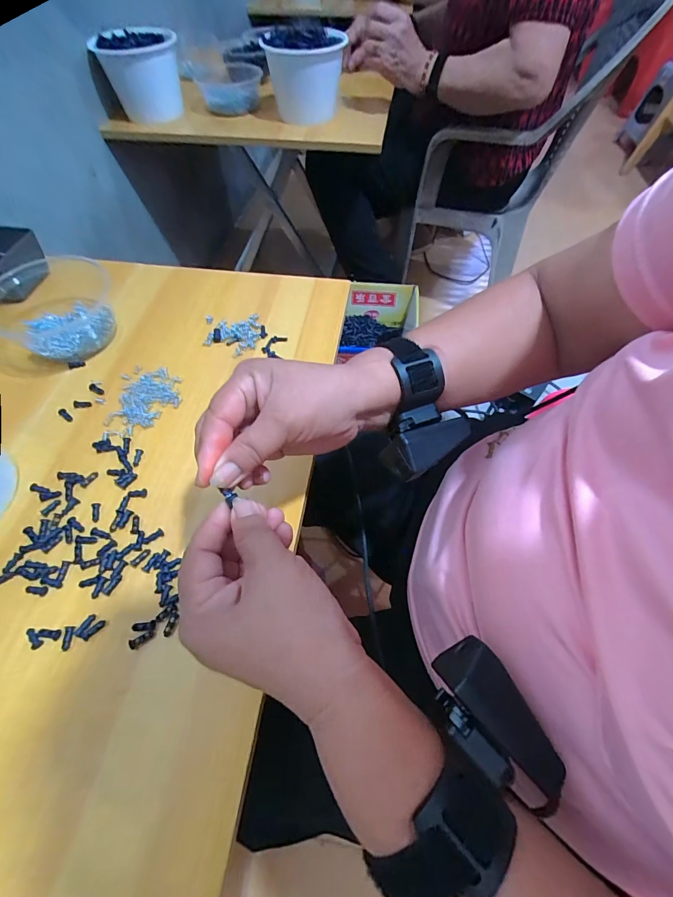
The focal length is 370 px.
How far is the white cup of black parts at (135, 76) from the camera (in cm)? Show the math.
Endpoints: (136, 26), (136, 123)
Actual span ≈ 19.9 cm
Span in pixels = 123 - 26 = 97 px
Depth = focal length × actual span / span in pixels = 370 × 19.9 / 97 = 75.9 cm
